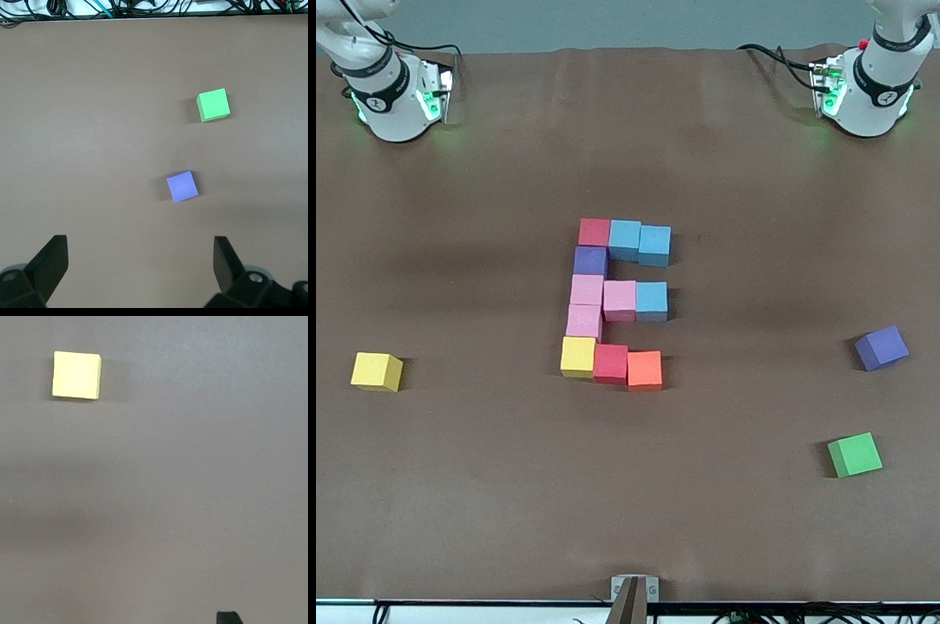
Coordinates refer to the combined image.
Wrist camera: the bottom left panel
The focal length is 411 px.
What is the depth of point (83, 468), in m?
0.646
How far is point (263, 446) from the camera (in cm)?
63.5
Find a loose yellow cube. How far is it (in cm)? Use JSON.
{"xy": [77, 376], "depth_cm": 56.2}
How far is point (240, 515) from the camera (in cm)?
65.6
